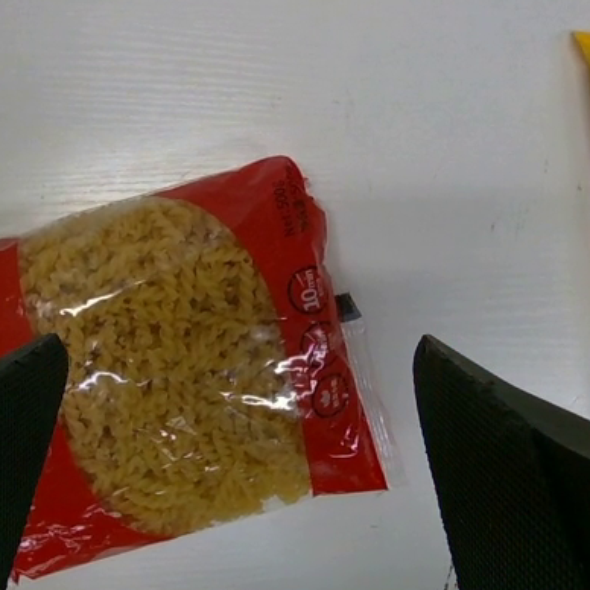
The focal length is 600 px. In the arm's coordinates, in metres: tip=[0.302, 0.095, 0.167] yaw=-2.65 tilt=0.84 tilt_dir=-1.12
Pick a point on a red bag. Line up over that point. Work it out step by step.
Red bag: pixel (210, 409)
Going straight down, the gripper lands at: (234, 303)
Gap right in the picture ~ -0.010 m
Gap up in the picture ~ -0.049 m
Picture right, in the arm's axes = (cos(yaw), sin(yaw)) = (cos(-2.65), sin(-2.65)) = (-0.882, -0.472)
Picture up, in the arm's axes = (-sin(yaw), cos(yaw)) = (0.472, -0.882)
Move = gap right * picture right + gap up * picture up = -0.010 * (-0.882, -0.472) + (-0.049) * (0.472, -0.882) = (-0.014, 0.048) m
Target = tip + move = (0.302, 0.095) + (-0.014, 0.048) = (0.288, 0.143) m
Length of the move = sqrt((-0.014)**2 + 0.048**2) = 0.050 m
Lined up before moving (within 0.02 m)? 0.050 >= 0.02, so no
